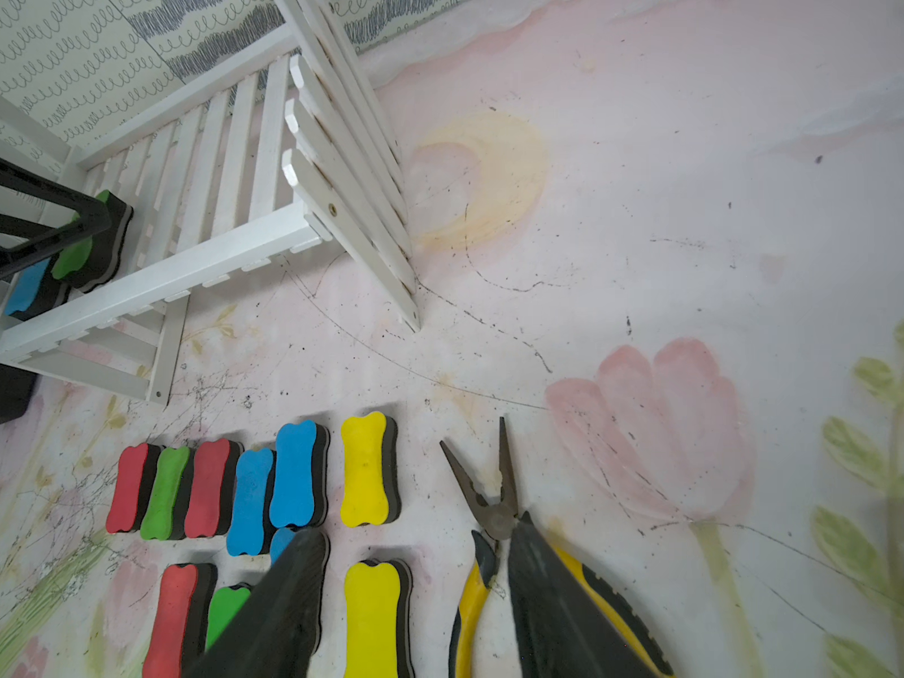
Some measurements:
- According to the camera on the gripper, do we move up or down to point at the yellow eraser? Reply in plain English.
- Shift down.
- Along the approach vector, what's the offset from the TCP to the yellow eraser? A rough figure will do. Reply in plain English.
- I'd say 7cm.
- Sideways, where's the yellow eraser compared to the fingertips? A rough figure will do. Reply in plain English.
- 2cm to the left, roughly.
